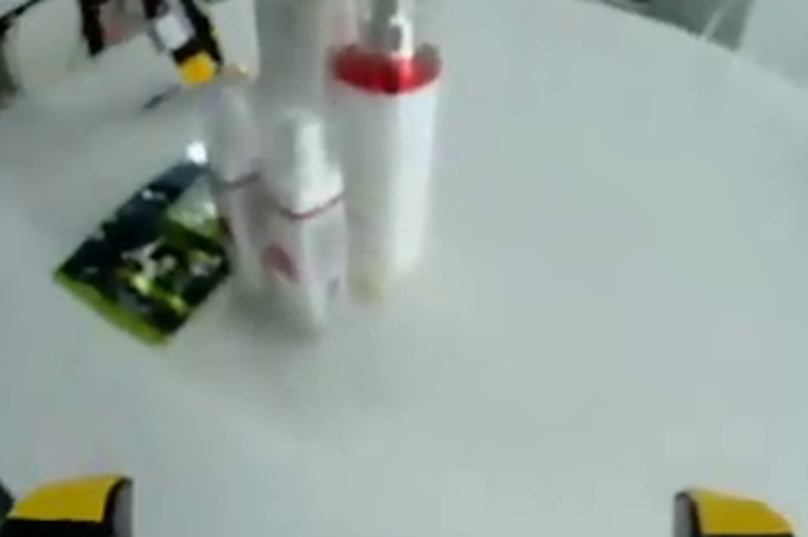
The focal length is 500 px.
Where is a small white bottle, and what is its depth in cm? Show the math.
Pixel: (302, 227)
Edge pixels: (266, 221), (345, 219)
Size in pixels = √((345 - 266)² + (221 - 219)²) = 79 px
Physical size ≈ 3.3 cm
Depth = focal length · physical size / size in pixels = 500 · 3.3 / 79 = 20.9 cm
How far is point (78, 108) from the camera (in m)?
0.45
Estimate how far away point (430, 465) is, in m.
0.20
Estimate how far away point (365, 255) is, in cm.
24.6
